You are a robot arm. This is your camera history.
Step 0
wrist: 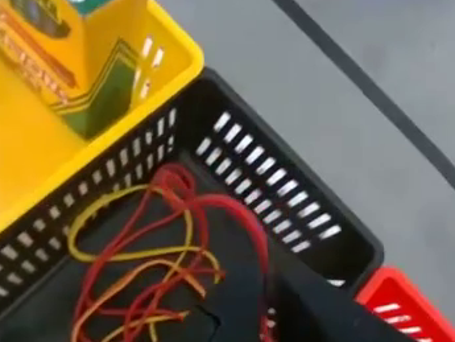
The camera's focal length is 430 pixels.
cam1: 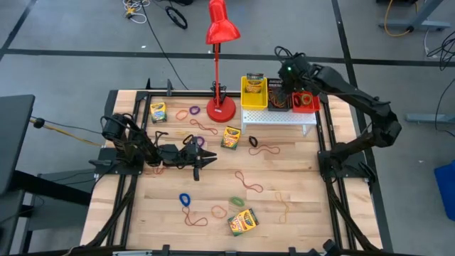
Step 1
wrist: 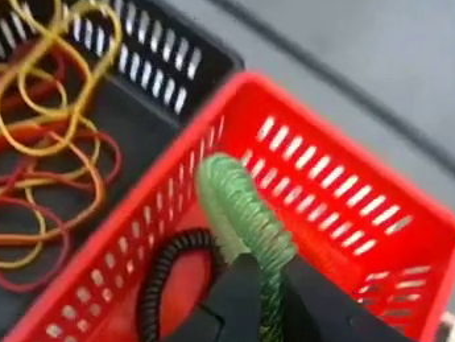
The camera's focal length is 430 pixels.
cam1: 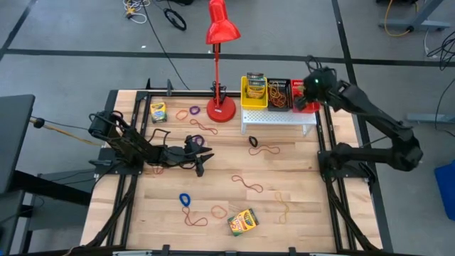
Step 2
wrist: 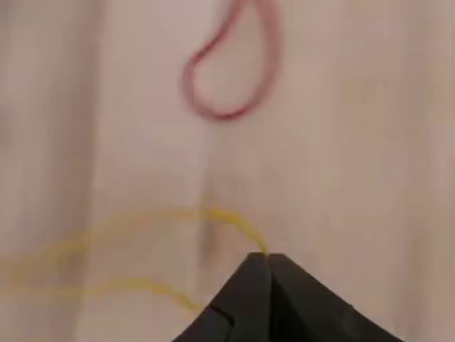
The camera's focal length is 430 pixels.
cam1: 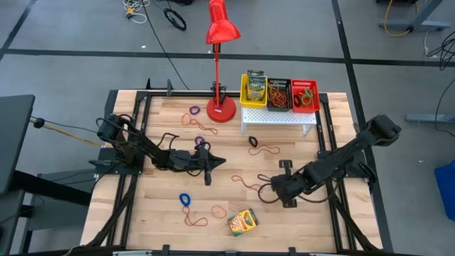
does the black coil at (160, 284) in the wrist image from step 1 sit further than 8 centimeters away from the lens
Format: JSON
{"estimate": true}
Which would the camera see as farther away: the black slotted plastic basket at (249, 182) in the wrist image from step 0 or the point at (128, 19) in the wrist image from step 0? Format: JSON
{"estimate": "black slotted plastic basket at (249, 182) in the wrist image from step 0"}
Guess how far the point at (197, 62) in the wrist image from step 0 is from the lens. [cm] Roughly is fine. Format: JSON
{"estimate_cm": 18}
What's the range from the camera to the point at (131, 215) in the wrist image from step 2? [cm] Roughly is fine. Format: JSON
{"estimate_cm": 16}
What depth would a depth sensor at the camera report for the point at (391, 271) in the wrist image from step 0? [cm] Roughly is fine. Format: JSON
{"estimate_cm": 17}
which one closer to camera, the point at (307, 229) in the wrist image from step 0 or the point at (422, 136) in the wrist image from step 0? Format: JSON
{"estimate": "point at (307, 229) in the wrist image from step 0"}
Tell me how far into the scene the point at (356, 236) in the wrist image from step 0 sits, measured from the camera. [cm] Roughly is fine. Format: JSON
{"estimate_cm": 18}
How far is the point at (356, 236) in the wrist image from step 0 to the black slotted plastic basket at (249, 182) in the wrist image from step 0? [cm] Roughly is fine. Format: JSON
{"estimate_cm": 6}
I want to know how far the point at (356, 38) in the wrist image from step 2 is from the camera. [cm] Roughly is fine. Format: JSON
{"estimate_cm": 17}
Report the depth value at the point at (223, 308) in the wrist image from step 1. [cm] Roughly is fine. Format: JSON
{"estimate_cm": 7}
